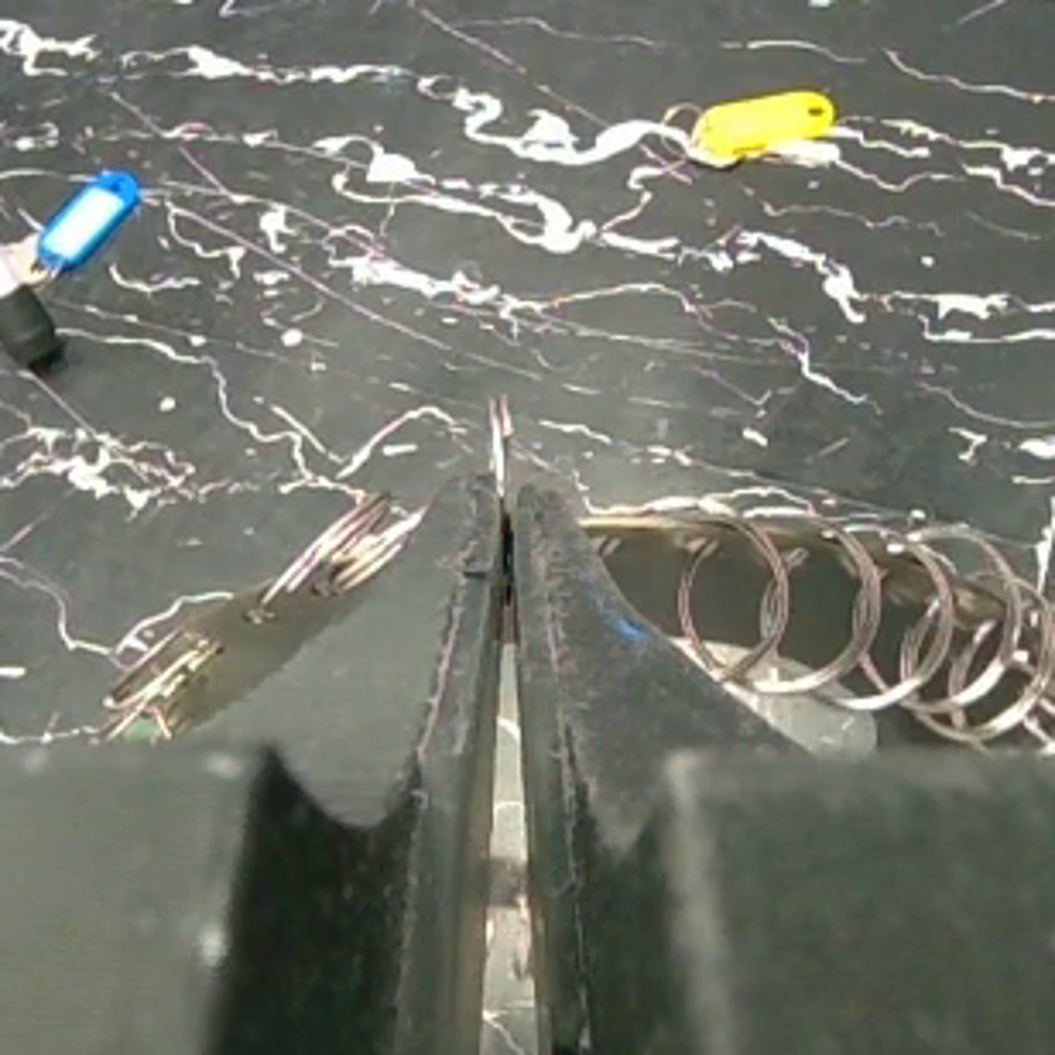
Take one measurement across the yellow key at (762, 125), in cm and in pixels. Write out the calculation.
Actual size ≈ 5.2 cm
Endpoints: (693, 139), (834, 111)
Size in the image = sqrt((834 - 693)^2 + (139 - 111)^2) = 144 px
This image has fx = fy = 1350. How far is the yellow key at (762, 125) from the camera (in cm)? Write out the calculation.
Depth = focal length * actual size / size in the image = 1350 * 5.2 / 144 = 48.8 cm
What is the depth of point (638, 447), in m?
0.424
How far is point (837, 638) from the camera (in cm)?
37.6
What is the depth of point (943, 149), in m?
0.468
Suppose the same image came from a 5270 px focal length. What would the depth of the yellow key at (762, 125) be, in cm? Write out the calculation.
Depth = focal length * actual size / size in the image = 5270 * 5.2 / 144 = 190.3 cm
